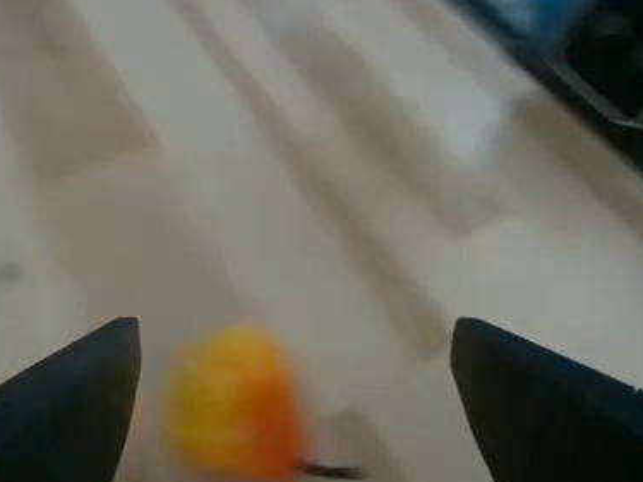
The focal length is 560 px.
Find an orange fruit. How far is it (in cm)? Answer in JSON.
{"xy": [230, 403], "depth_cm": 11.0}
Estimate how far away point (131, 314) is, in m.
0.15
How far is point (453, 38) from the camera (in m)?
0.22
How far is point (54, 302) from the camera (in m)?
0.15
